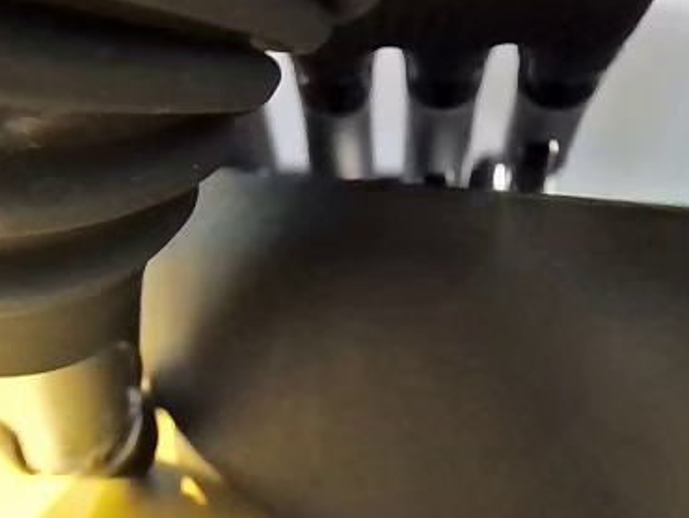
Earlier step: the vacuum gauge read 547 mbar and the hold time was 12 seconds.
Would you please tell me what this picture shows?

It is a close-up of a ridged, bellows-like gripper part beside a large, smooth surface, with a row of similar-toned posts behind it.

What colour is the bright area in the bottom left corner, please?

Yellow

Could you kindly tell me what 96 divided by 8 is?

12

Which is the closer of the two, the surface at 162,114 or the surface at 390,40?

the surface at 162,114

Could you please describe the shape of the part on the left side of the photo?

It is rounded, with stacked ridges like a bellows.

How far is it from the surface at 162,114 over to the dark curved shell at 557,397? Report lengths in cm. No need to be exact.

~7 cm

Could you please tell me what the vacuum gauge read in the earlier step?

547 mbar

